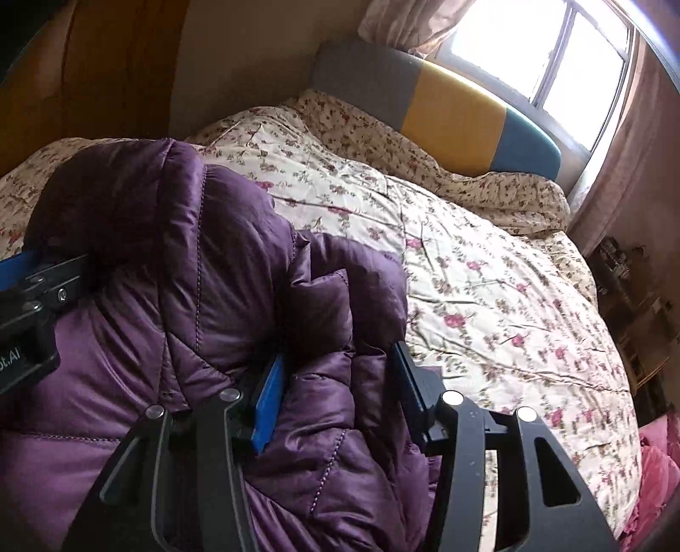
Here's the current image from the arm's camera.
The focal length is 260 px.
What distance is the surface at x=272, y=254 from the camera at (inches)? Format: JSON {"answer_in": 4.0}
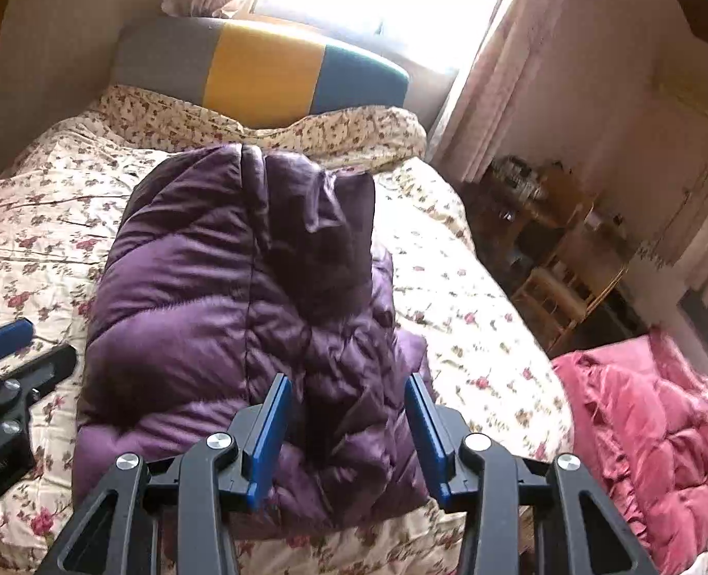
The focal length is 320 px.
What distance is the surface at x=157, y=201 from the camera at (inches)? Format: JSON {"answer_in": 8.3}
